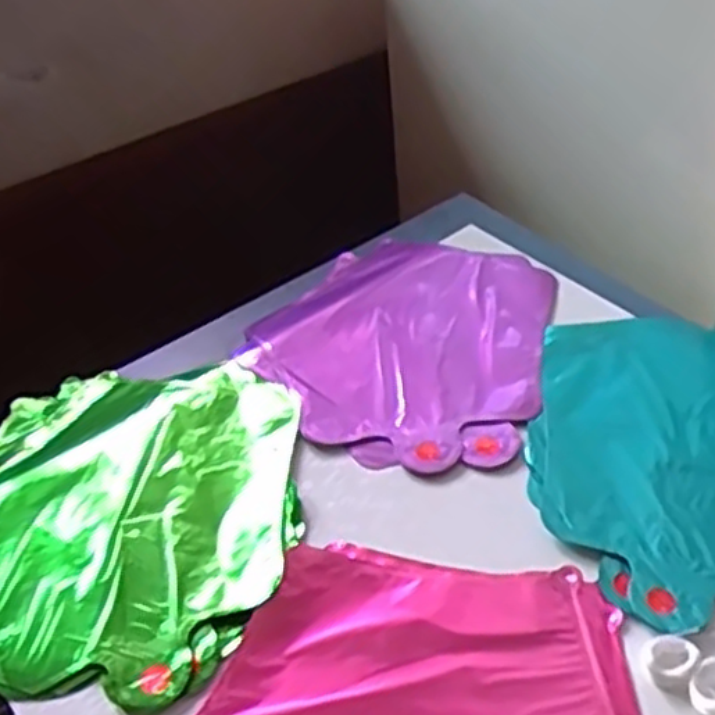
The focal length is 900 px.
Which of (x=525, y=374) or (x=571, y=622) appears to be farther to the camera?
(x=525, y=374)

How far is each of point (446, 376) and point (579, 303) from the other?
13.5 centimetres

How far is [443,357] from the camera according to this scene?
65.8 centimetres

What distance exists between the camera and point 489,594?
51.3cm

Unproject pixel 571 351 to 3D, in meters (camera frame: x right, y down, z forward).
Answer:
(0.157, -0.004, 0.657)

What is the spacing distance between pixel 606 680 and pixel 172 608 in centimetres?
23.7

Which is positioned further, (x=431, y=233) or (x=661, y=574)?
(x=431, y=233)

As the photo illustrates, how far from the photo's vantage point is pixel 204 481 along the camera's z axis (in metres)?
0.589

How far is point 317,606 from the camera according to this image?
51.5cm

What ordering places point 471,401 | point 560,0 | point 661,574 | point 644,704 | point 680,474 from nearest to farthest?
point 644,704 < point 661,574 < point 680,474 < point 471,401 < point 560,0

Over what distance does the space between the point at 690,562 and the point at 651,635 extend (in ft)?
0.177

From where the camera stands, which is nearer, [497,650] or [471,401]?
[497,650]

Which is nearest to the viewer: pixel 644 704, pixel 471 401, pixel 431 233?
pixel 644 704

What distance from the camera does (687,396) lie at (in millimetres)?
617

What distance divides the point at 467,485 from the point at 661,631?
0.143m

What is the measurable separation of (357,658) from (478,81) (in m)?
0.844

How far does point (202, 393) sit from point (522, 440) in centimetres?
23.2

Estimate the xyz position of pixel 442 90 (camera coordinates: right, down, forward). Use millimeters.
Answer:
(108, -340, 1121)

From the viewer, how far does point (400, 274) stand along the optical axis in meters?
0.744

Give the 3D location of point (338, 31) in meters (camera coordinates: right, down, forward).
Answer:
(-0.028, -0.471, 1.265)

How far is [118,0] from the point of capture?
1.002 m

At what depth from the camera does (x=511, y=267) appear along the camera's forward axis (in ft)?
2.418

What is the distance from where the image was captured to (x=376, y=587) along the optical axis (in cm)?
52.1
